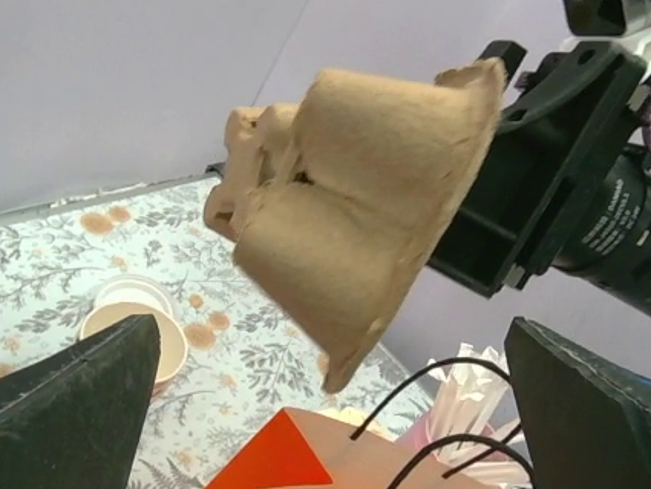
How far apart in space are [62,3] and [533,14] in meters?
0.52

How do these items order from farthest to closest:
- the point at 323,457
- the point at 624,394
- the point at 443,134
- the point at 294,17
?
the point at 294,17 → the point at 323,457 → the point at 443,134 → the point at 624,394

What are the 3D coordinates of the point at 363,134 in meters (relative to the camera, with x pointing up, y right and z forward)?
(0.028, 0.010, 0.154)

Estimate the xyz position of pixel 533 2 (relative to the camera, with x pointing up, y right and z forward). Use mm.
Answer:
(287, 248, 710)

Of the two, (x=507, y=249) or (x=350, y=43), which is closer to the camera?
(x=507, y=249)

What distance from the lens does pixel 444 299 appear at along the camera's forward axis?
85.9cm

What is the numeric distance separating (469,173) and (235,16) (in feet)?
2.37

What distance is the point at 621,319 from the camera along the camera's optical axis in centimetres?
73.3

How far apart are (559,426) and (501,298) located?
0.73m

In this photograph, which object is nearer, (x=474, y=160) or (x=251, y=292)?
(x=474, y=160)

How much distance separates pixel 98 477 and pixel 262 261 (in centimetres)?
7.0

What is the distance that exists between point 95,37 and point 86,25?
0.02 m

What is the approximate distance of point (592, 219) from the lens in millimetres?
241

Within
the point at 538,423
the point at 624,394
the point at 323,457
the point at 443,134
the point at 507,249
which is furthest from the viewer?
the point at 323,457

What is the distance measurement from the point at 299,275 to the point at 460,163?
5.0 cm

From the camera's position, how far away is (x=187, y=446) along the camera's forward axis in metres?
0.62

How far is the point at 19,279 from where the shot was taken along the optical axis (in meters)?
0.66

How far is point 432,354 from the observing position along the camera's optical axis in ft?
2.92

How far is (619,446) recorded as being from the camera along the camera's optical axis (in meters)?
0.09

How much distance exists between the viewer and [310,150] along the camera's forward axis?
0.534ft

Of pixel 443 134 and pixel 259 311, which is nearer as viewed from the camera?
pixel 443 134

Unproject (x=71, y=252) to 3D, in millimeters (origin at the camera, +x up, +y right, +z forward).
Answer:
(-9, -304, 724)

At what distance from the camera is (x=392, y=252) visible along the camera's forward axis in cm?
15.3
